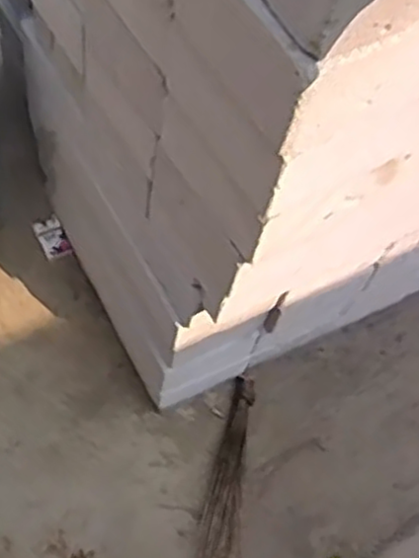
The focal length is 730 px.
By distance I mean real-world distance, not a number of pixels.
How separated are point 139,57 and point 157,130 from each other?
88mm

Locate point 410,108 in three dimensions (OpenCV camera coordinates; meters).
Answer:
(0.187, -0.159, 0.734)

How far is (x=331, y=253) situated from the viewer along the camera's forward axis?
1.204 m

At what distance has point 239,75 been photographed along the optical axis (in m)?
0.650

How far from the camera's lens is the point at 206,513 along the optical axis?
1.350 meters

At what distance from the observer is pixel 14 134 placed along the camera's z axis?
167.9 cm

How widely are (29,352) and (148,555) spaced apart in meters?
0.493

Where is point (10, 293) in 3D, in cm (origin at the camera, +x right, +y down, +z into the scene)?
(-44.1, 3.4, 156.7)

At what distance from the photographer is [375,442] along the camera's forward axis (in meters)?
1.501

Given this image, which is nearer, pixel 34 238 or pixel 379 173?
pixel 379 173

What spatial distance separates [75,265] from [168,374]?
413 millimetres

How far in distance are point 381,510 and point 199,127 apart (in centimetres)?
96.4

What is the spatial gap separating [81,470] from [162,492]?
0.546ft

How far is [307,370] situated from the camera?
155.2 centimetres

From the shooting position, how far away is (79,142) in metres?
1.235

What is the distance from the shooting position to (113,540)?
52.51 inches

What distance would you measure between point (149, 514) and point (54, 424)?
10.47 inches

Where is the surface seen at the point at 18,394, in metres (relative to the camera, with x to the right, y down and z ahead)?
(-0.400, 0.242, 1.464)

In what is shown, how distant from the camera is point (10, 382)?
1475mm
